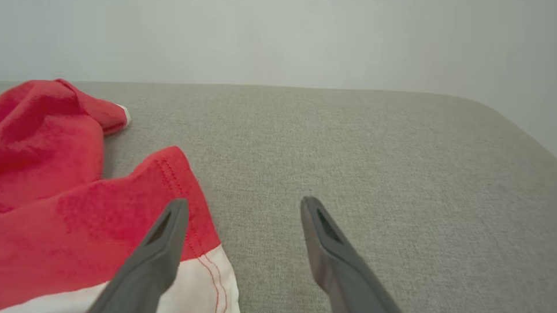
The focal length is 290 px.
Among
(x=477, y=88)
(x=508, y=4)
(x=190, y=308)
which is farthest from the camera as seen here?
(x=477, y=88)

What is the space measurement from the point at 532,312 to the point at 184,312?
0.635 feet

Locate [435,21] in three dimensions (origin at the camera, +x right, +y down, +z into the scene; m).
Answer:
(0.285, -0.245, 0.576)

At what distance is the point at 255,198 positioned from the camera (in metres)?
0.212

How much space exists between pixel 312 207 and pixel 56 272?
4.95 inches

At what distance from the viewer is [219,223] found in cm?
19.0

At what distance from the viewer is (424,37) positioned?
0.589 m

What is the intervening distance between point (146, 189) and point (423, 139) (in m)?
0.277

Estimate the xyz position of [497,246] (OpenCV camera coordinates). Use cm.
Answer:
(15.0, 6.2, 19.6)

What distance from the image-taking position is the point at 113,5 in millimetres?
548

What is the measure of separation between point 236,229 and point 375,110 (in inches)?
10.00

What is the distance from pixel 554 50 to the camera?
59.8 cm

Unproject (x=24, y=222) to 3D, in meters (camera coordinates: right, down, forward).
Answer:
(-0.132, 0.033, 0.131)

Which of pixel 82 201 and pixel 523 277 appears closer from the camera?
pixel 82 201

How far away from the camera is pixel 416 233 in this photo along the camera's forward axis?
199 millimetres

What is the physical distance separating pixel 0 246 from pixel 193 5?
0.539 m

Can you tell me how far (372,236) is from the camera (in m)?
0.193

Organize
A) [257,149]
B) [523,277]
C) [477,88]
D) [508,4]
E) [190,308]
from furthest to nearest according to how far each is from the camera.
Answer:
[477,88] → [508,4] → [257,149] → [523,277] → [190,308]

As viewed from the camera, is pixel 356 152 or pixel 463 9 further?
pixel 463 9

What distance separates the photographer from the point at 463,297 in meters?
0.162

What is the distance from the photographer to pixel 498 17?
0.573 meters

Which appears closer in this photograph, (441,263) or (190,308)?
(190,308)

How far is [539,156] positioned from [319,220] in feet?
1.102
